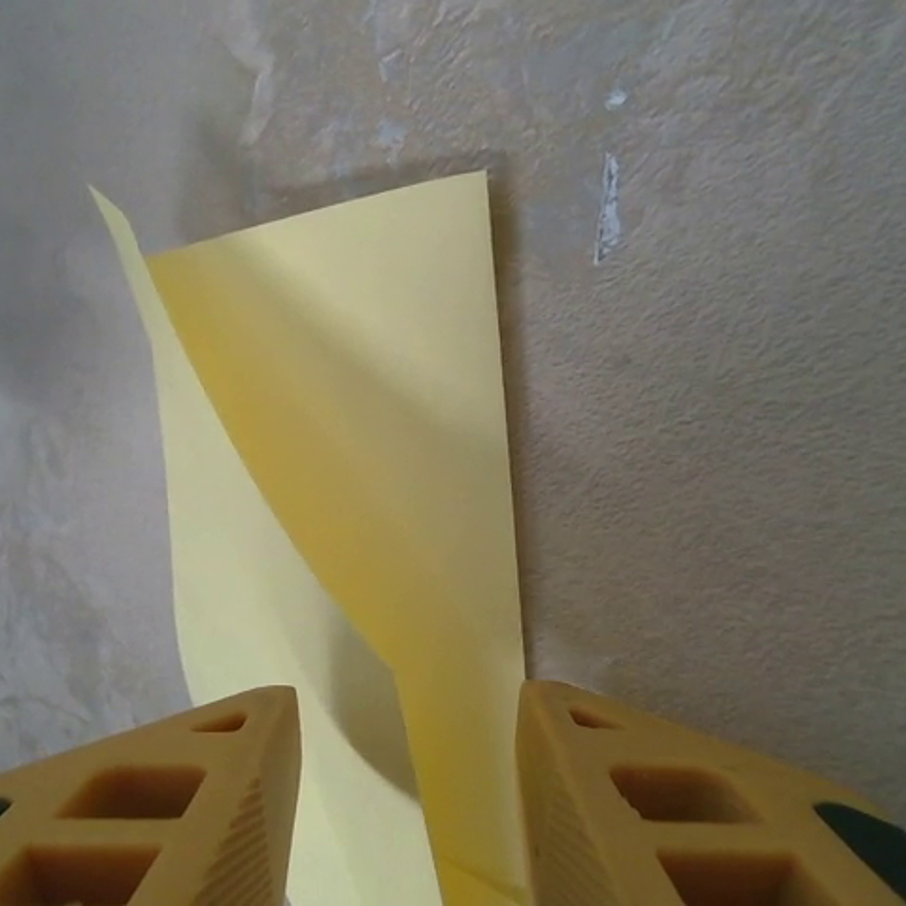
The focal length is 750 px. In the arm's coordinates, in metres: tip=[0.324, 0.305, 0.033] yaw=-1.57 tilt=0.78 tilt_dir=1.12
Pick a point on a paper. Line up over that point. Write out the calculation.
Paper: pixel (327, 353)
Going straight down, the gripper lands at: (502, 664)
Error right in the picture ≈ -0.034 m
Error up in the picture ≈ 0.044 m
Picture right, in the arm's axes = (cos(yaw), sin(yaw)) = (cos(-1.57), sin(-1.57)) = (0.001, -1.000)
Picture up, in the arm's axes = (-sin(yaw), cos(yaw)) = (1.000, 0.001)
Move = error right × picture right + error up × picture up = -0.034 × (0.001, -1.000) + 0.044 × (1.000, 0.001) = (0.044, 0.034) m
Target = tip + move = (0.324, 0.305) + (0.044, 0.034) = (0.368, 0.339) m
Length of the move = √(0.044² + 0.034²) = 0.056 m
Lined up before moving (within 0.02 m)? 0.056 ≥ 0.02, so no
